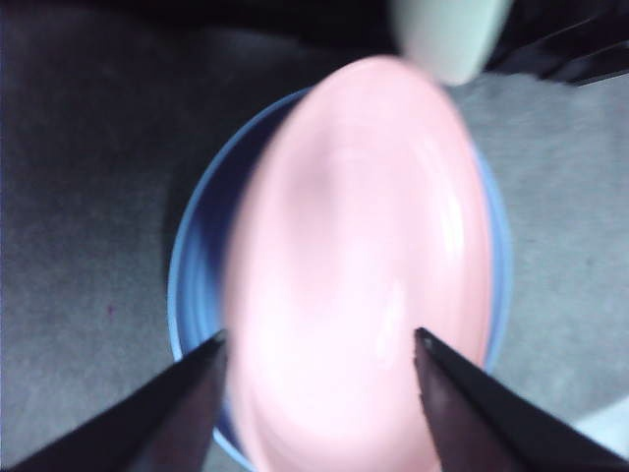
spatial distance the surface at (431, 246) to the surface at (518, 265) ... 11.1 centimetres
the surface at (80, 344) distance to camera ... 18.6 centimetres
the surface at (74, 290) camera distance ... 18.4 centimetres
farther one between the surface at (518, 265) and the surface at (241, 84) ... the surface at (518, 265)
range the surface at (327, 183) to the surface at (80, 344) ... 12.4 centimetres
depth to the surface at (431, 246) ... 24.5 centimetres
